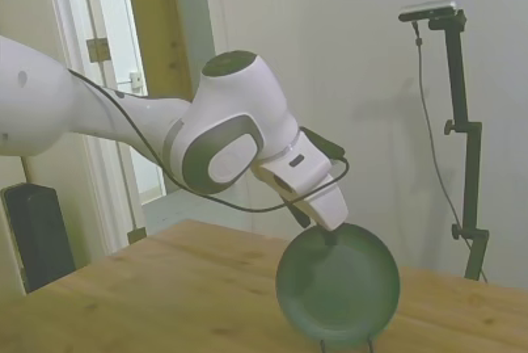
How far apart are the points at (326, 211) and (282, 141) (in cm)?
10.9
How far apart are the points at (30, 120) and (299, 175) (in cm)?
32.5
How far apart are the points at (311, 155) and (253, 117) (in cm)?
9.8
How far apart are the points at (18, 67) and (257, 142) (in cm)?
27.5
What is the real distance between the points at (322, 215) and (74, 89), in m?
0.34
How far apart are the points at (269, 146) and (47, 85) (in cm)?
28.3
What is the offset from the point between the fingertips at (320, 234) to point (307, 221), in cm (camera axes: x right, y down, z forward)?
-1.9, -1.9, 2.1
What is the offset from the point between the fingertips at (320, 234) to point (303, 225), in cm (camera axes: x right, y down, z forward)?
-2.6, -1.2, 2.0
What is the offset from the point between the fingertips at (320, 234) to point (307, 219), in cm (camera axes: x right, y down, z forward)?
-1.9, -2.1, 2.0
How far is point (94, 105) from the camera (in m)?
0.61
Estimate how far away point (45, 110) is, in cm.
46.6
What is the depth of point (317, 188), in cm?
66.6
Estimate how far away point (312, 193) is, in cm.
66.4
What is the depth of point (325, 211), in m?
0.67
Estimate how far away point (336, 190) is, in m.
0.67
